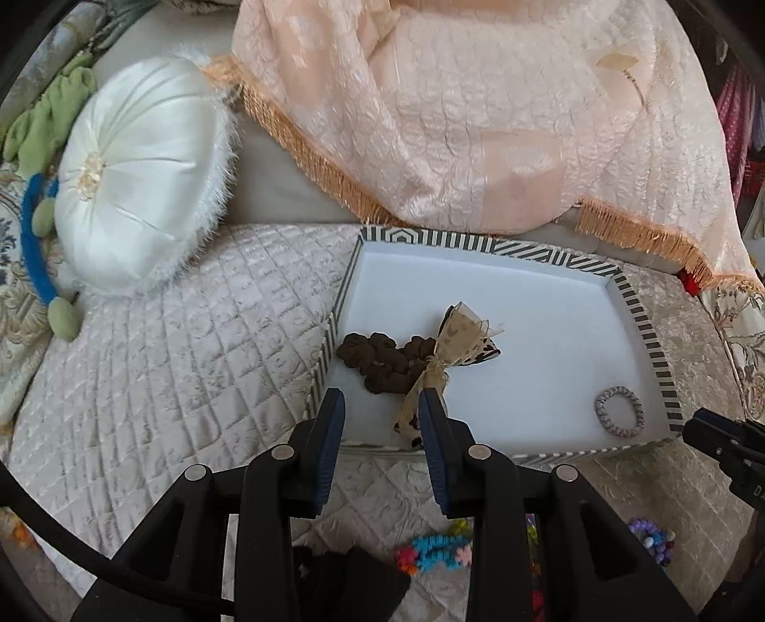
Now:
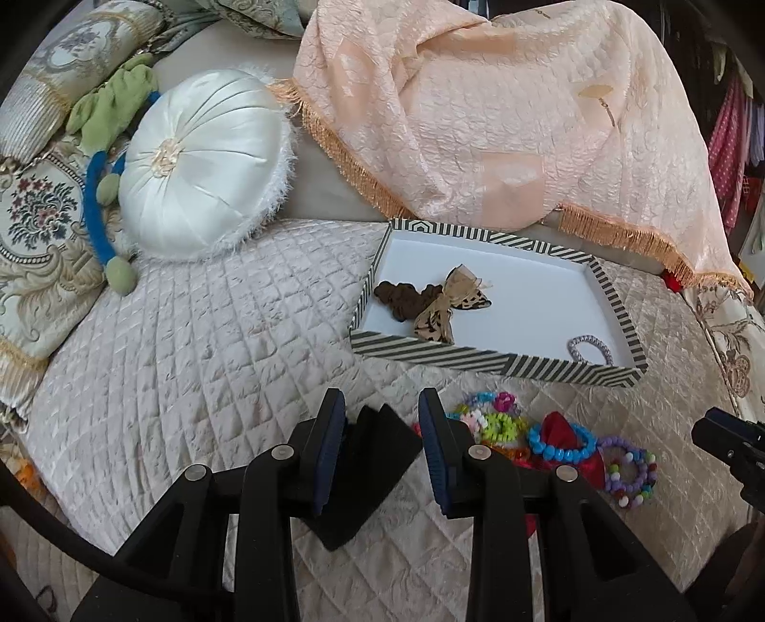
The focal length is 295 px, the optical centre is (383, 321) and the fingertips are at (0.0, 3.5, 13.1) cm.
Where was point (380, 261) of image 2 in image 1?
[347, 295]
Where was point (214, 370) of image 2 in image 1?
[154, 461]
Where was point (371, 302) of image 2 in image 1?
[335, 363]
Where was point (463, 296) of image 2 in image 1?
[463, 355]
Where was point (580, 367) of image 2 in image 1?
[612, 451]
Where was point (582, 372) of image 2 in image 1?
[613, 453]
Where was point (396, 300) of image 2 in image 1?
[367, 367]
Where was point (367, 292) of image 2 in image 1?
[330, 349]
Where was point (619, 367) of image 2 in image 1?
[655, 440]
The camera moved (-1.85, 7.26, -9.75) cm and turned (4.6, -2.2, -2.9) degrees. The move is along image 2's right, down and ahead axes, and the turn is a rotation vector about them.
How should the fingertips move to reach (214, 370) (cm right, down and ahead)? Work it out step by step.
In image 1: (154, 461)
Lens distortion: too large to triangulate
Estimated depth ≈ 27.0 cm
Right of the camera ≈ -17.7 cm
Down from the camera ≈ 5.2 cm
Offset = (right, down, depth) - fingertips = (-17.7, 5.2, 27.0) - (0.0, 3.5, 13.1) = (-17.7, 1.7, 13.9) cm
Between the fingers? no
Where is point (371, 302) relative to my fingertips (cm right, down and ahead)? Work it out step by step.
In image 1: (335, 363)
Lens distortion: small
With the camera's turn undone = (335, 363) rotated by (-4.6, 2.2, 2.9) degrees = (343, 385)
Shift in y = 385 - 302 = 83 px
Pixels from centre = 385 - 321 = 64 px
Depth = (focal length × move down - pixels from centre × move ahead) / shift = (295 × 7.26 - 64 × (-9.75)) / 83 = (2141.7 - (-624)) / 83 = 2765.7 / 83 = 33.3 cm
Right of the camera = (x - centre x) × depth / focal length = (371 - 383) × 33.3 / 295 = -1.4 cm
Down from the camera = (y - centre y) × depth / focal length = (302 - 321) × 33.3 / 295 = -2.1 cm
Offset = (right, down, depth) - fingertips = (-1.4, -2.1, 33.3) - (0.0, 3.5, 13.1) = (-1.4, -5.6, 20.2) cm
Between the fingers? no
